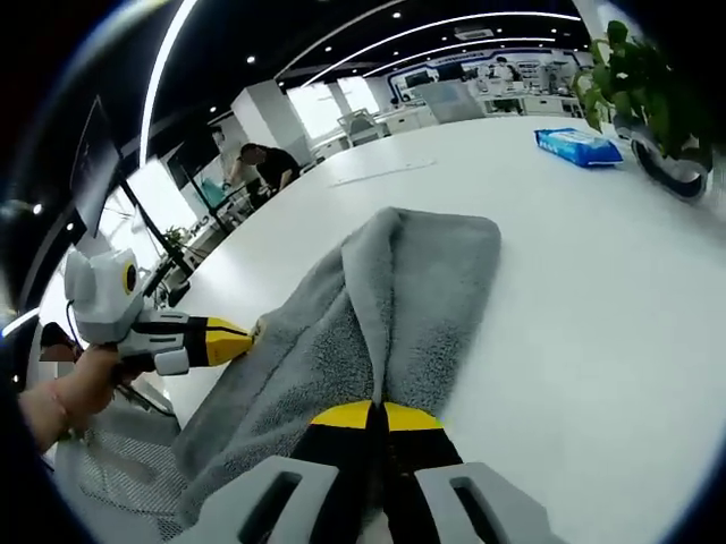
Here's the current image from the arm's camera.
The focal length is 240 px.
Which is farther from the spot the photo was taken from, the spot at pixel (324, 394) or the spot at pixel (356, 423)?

spot at pixel (324, 394)

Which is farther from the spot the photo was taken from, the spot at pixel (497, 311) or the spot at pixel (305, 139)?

spot at pixel (305, 139)

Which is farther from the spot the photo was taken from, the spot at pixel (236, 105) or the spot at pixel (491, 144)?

spot at pixel (236, 105)

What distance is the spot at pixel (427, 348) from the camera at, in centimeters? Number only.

12.4

